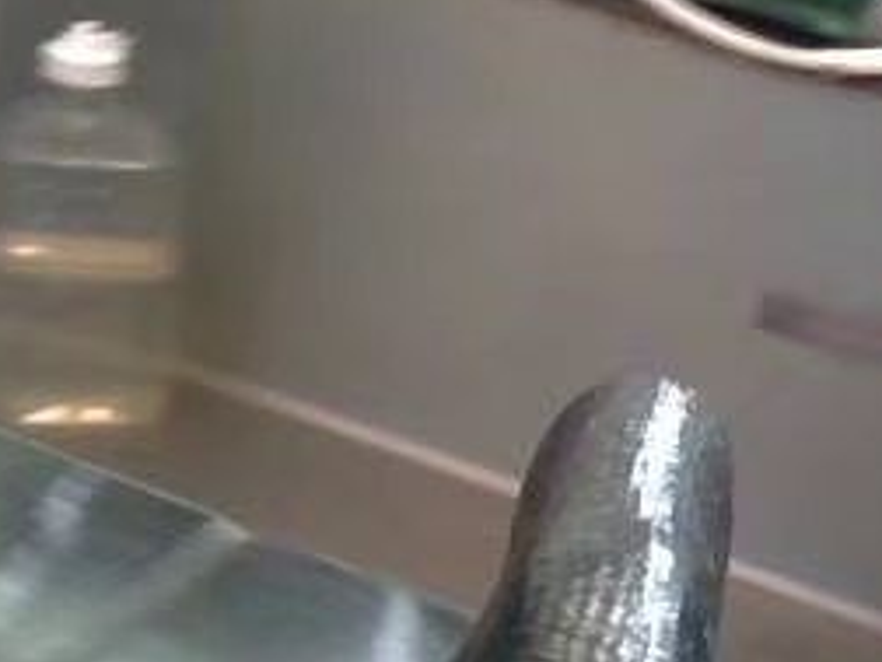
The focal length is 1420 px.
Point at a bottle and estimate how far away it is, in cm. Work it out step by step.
Location: (78, 246)
Opposite edges: (69, 423), (93, 21)
Size in the image = sqrt((93 - 69)^2 + (423 - 21)^2) = 403 px
Actual size ≈ 16.4 cm
Distance from the camera = focal length * actual size / size in the image = 1420 * 16.4 / 403 = 57.8 cm
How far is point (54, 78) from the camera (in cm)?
53.5
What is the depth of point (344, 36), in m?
0.570
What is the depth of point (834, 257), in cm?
54.7
